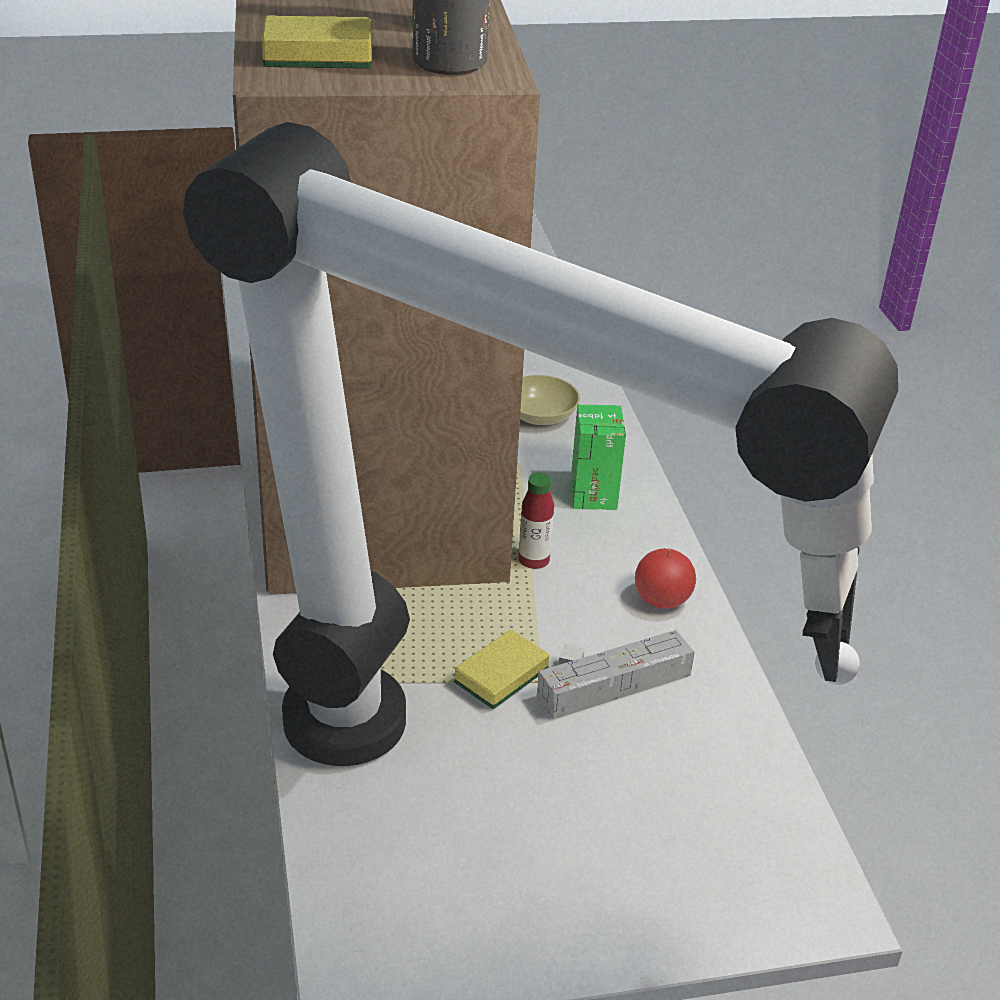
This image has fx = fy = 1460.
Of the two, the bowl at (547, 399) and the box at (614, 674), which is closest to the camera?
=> It looks like the box is nearer.
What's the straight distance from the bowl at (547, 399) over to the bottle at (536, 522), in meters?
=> I'd say 0.41 m.
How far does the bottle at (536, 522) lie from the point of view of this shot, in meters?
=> Around 1.88 m.
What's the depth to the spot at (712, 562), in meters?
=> About 3.30 m.
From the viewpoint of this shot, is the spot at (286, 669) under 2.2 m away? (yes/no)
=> Yes
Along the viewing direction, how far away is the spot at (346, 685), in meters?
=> Approximately 1.56 m.
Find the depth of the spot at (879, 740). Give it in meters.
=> 2.87 m or so.
